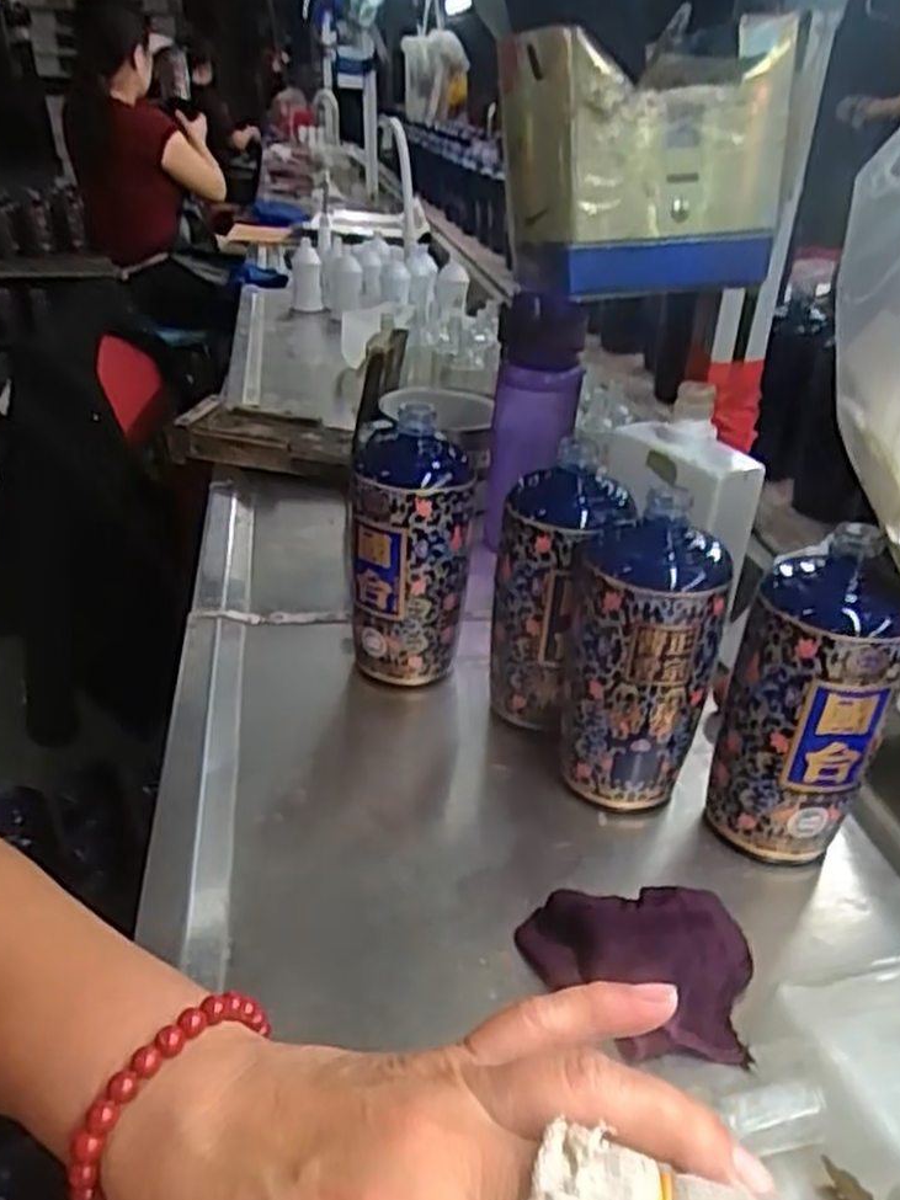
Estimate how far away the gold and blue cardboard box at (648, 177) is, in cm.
56.1
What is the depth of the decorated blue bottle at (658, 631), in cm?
53.6
